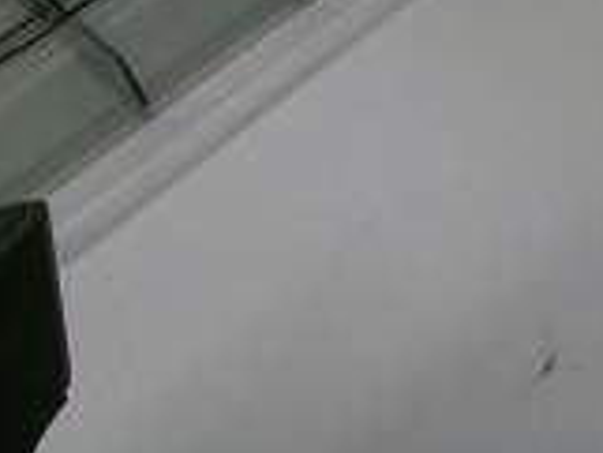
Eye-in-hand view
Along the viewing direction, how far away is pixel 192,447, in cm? Around 17.4 cm.
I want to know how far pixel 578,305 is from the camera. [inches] Around 6.6 in.
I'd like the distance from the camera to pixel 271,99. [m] Around 0.226 m.
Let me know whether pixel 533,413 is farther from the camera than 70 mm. Yes.
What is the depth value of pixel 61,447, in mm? Around 182 mm.
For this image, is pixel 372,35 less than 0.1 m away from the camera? No.
